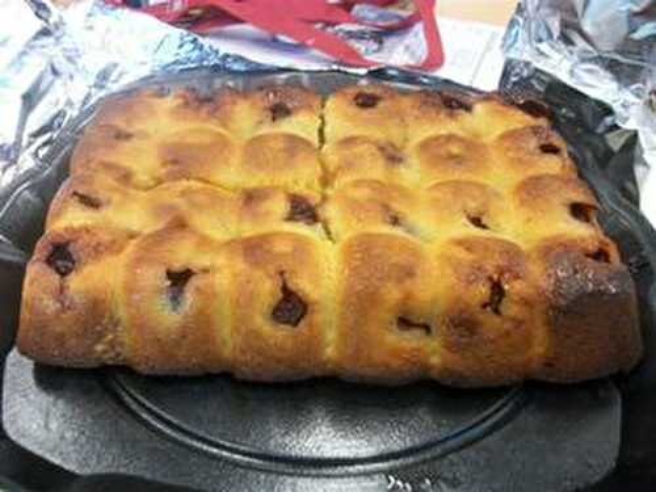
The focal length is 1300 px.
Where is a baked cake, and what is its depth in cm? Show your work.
Pixel: (327, 243)
Edge pixels: (49, 232), (615, 253)
Size in pixels = sqrt((615 - 49)**2 + (253 - 232)**2) = 566 px
Real size ~ 25.0 cm
Distance from the camera = focal length * real size / size in pixels = 1300 * 25.0 / 566 = 57.4 cm
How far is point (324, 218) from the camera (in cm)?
59.3
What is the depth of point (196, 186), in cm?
60.5
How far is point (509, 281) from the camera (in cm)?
56.2
